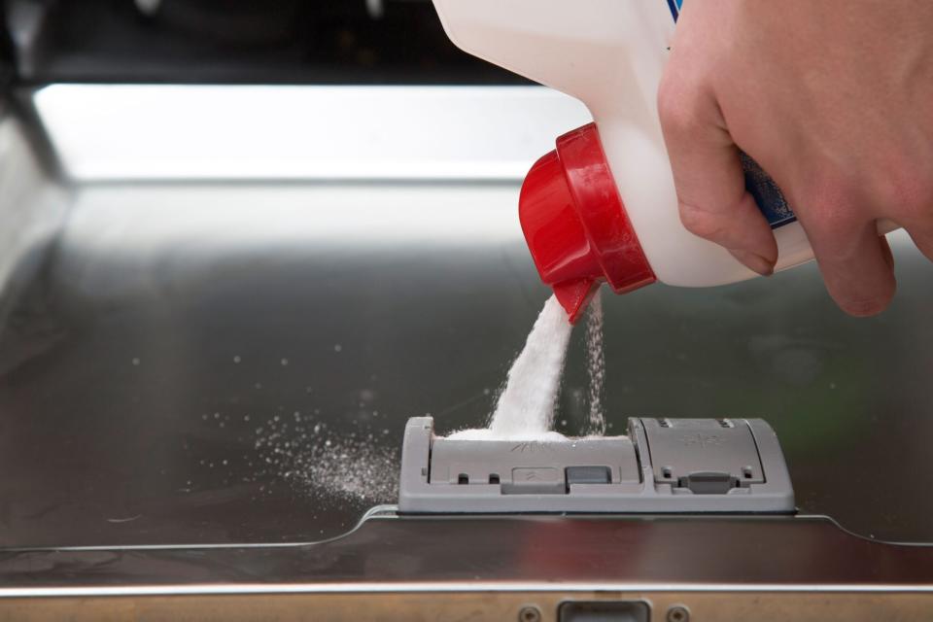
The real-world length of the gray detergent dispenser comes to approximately 16.0 centimetres.
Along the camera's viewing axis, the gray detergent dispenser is 71.5 centimetres out.
